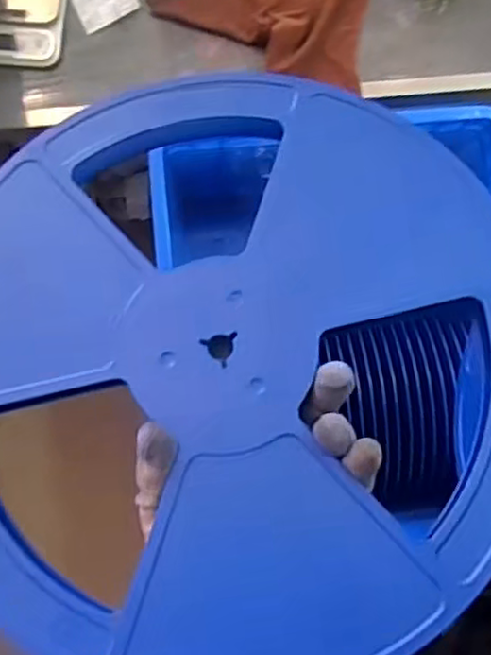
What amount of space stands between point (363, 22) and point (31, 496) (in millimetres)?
1016

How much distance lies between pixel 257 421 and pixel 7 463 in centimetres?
106.4

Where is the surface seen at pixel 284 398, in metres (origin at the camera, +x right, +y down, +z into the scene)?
(0.019, 0.035, 0.332)

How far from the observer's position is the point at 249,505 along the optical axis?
316mm

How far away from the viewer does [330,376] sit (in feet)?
1.08

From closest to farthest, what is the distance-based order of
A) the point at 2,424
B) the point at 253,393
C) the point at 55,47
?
the point at 253,393
the point at 55,47
the point at 2,424

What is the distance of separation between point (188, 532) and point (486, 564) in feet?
0.45

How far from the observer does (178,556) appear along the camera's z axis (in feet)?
1.02

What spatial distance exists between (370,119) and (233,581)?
252mm

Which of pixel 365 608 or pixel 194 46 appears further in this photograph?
pixel 194 46

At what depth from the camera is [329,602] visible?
0.30 metres

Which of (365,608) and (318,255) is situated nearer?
(365,608)

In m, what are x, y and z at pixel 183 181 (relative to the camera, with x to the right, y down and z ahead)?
(-0.093, -0.219, 1.005)

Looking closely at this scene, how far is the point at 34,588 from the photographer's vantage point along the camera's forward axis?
0.31 metres

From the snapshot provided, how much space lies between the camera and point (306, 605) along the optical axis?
0.988 feet

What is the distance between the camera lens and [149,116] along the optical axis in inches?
14.78

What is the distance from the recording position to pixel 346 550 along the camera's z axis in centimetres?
30.7

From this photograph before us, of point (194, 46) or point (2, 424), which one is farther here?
point (2, 424)

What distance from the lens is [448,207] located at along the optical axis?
35.4cm

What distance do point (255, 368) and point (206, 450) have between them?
0.05 metres

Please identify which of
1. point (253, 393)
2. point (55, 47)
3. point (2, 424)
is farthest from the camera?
point (2, 424)

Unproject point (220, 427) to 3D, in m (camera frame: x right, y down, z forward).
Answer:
(-0.012, 0.049, 0.330)
